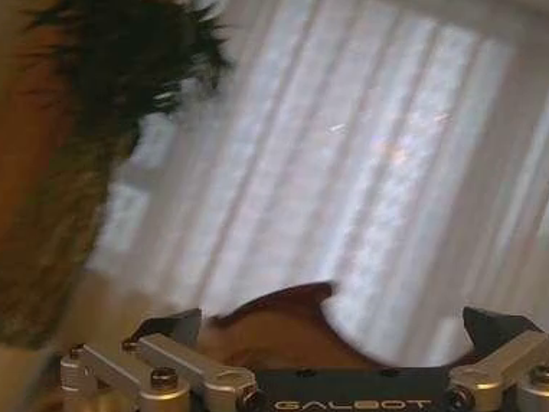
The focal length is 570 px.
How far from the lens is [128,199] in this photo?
2.715 meters

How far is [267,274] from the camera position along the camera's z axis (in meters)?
2.609

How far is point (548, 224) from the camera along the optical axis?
2489 mm

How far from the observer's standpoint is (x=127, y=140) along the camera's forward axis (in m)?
2.091

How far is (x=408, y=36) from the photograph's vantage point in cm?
258.9

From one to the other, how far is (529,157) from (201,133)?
4.984 ft

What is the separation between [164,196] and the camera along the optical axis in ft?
8.825

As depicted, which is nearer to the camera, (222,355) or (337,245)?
(222,355)

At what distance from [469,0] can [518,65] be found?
37.9cm

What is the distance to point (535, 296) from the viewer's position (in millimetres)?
2481

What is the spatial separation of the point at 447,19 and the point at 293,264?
4.407ft

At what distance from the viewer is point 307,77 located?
263.5 cm

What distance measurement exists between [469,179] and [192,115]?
4.297 ft

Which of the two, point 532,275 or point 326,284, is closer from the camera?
point 326,284

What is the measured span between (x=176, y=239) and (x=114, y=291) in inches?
14.92

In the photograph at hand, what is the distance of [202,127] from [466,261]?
53.61 inches

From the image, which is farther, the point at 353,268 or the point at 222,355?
the point at 353,268

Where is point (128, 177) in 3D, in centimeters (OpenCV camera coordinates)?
(-68.1, -13.5, 268.9)

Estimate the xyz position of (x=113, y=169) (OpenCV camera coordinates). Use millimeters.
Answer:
(-554, -129, 1973)

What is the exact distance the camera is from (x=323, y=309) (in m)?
2.006

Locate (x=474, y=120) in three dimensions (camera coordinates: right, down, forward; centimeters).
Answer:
(91.6, -39.5, 254.1)
